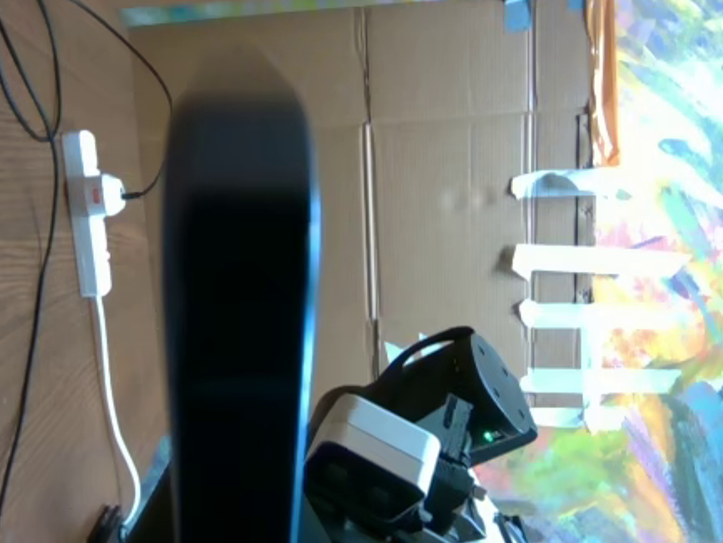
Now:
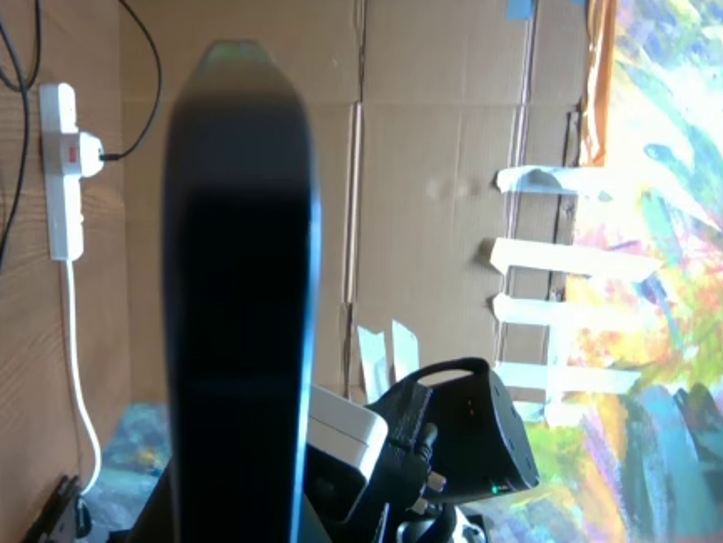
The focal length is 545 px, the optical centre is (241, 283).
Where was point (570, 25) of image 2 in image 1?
[570, 31]
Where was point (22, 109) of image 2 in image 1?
[49, 157]
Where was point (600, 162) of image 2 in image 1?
[614, 162]
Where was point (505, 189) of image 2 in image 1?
[520, 196]
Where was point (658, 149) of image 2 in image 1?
[673, 144]
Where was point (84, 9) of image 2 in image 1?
[98, 59]
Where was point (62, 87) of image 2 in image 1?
[83, 134]
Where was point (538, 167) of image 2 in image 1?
[552, 171]
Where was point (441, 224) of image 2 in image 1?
[459, 235]
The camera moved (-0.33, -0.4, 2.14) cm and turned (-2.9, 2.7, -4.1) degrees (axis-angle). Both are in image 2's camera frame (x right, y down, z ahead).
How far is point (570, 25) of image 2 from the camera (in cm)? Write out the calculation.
Match in image 1: (570, 31)
Lens distortion: small
Corrected for the turn = (570, 31) rotated by (2.9, -2.7, 4.1) degrees = (561, 28)
Shift in x = 561 − 570 = -9 px, too small to triangulate
Depth by eye ≈ 97.2 cm
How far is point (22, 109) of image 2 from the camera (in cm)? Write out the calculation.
Match in image 1: (49, 157)
Lens distortion: small
Corrected for the turn = (49, 157) rotated by (2.9, -2.7, 4.1) degrees = (28, 110)
Shift in x = 28 − 22 = 6 px, too small to triangulate
Depth by eye ≈ 56.9 cm
